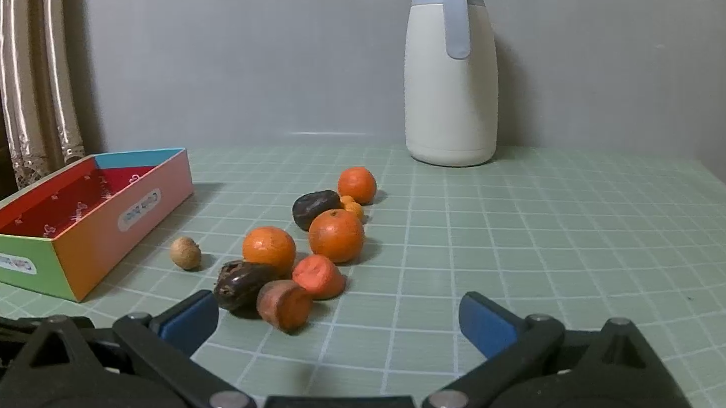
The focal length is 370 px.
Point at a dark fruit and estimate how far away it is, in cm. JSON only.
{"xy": [309, 206], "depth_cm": 33.2}
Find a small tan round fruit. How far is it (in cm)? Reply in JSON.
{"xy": [184, 251], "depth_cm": 28.1}
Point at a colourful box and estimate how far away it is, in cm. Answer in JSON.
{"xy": [59, 237], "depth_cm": 22.6}
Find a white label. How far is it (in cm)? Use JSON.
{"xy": [137, 210], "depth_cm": 33.5}
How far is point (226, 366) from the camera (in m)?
0.19
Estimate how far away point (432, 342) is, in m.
0.20
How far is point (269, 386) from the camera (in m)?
0.18
